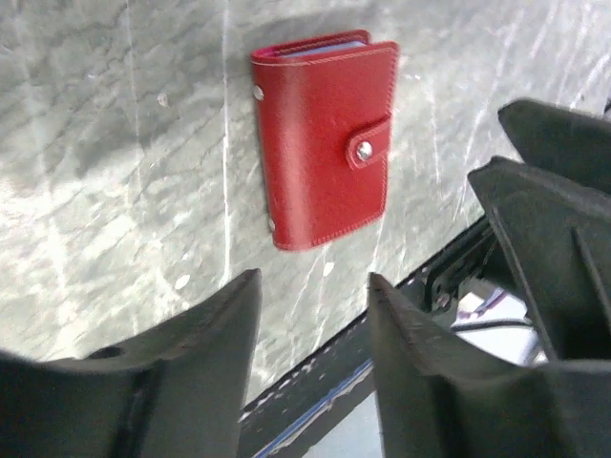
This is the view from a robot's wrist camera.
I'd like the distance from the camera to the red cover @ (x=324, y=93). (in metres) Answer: 0.193 m.
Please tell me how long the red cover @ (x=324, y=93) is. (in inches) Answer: 4.3 in.
